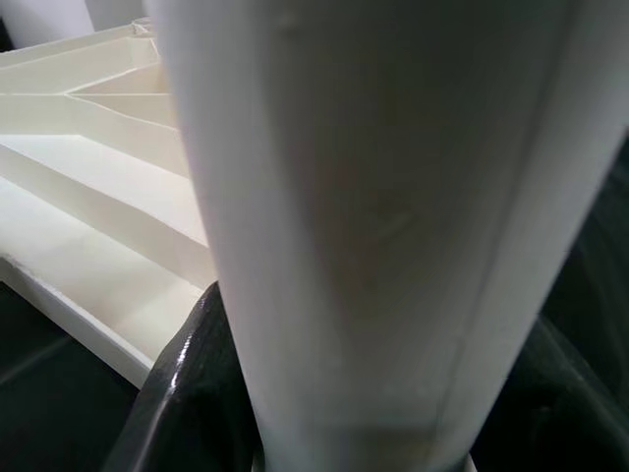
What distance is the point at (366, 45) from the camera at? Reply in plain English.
That's 4.1 cm.
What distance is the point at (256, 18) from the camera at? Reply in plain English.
That's 4.2 cm.
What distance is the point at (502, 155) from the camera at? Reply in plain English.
That's 4.7 cm.
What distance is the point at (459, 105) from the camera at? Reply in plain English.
That's 4.4 cm.
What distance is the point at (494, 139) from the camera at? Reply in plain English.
That's 4.6 cm.
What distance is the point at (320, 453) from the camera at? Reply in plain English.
That's 5.8 cm.
